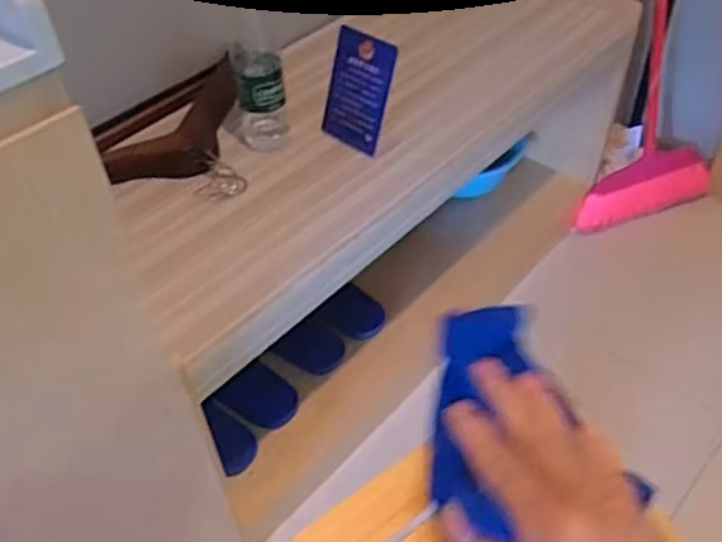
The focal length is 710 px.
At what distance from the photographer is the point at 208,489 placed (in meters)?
0.793

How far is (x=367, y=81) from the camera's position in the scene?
36.70 inches

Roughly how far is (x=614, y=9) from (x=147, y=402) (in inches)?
38.50

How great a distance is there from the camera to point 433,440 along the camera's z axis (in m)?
0.345

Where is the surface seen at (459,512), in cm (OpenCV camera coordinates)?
(4.3, 10.6, 31.5)

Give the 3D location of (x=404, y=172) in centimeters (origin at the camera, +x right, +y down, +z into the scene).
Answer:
(5.7, -12.7, 92.5)

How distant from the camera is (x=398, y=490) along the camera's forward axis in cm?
33.1

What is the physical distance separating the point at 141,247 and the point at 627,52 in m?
0.885

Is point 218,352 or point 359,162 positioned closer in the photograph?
point 218,352

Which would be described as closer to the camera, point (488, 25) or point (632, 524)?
point (632, 524)

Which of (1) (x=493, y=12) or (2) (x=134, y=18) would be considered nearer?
(2) (x=134, y=18)

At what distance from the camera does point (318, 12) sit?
122.7 centimetres

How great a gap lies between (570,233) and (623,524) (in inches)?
48.64

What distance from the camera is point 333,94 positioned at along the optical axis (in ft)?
3.207

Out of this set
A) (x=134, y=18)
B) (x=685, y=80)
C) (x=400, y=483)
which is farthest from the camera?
(x=685, y=80)

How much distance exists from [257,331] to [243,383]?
0.384m

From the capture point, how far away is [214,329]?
0.777 m

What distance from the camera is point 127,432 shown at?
0.694m

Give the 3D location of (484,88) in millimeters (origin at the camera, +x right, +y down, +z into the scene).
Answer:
(182, -269, 1050)

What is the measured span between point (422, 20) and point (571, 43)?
0.257 m

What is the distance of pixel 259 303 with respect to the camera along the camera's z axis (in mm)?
806

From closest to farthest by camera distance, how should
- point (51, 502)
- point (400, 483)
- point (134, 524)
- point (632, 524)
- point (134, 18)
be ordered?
point (632, 524) → point (400, 483) → point (51, 502) → point (134, 524) → point (134, 18)

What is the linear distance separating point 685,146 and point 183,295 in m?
1.176
